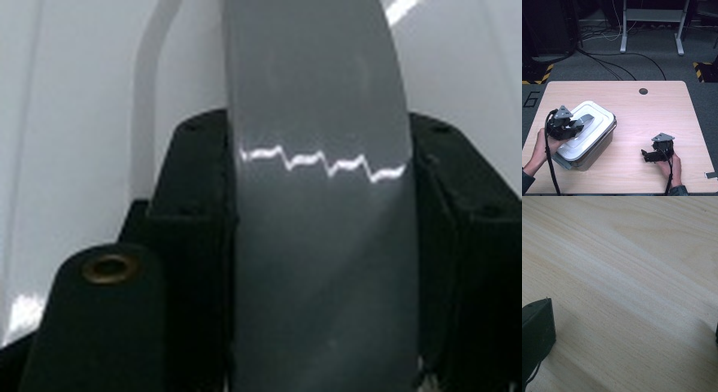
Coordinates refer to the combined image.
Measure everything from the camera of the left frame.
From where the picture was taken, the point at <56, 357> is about 2.3 in away.
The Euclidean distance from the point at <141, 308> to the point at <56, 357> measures 0.4 in.
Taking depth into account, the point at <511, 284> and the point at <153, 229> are 1.6 in apart.
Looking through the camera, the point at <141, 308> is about 2.6 in away.
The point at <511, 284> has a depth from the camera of 3.0 in.
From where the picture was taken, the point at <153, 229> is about 2.9 in away.
